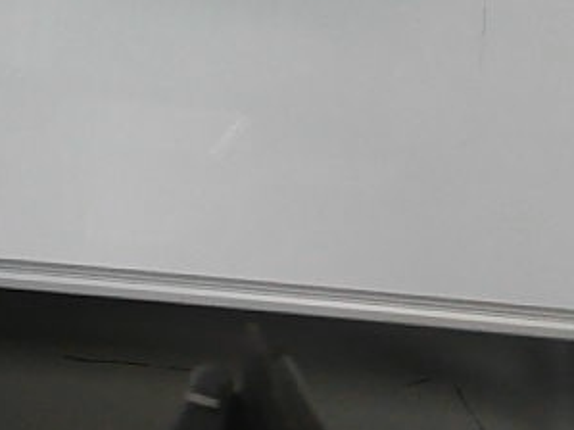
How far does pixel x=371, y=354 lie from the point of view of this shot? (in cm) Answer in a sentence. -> Pixel x=371, y=354 lies at roughly 119.3 centimetres from the camera.
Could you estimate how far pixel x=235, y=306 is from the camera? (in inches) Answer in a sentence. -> Seen from the camera, pixel x=235, y=306 lies at a depth of 19.1 inches.
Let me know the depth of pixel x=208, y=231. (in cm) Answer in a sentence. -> From the viewpoint of this photo, pixel x=208, y=231 is 46.8 centimetres away.
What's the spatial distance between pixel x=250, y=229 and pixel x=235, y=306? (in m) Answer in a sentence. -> Taking depth into account, pixel x=250, y=229 and pixel x=235, y=306 are 0.046 metres apart.
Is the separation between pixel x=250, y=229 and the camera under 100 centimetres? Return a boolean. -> True
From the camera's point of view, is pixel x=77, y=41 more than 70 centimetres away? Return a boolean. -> False
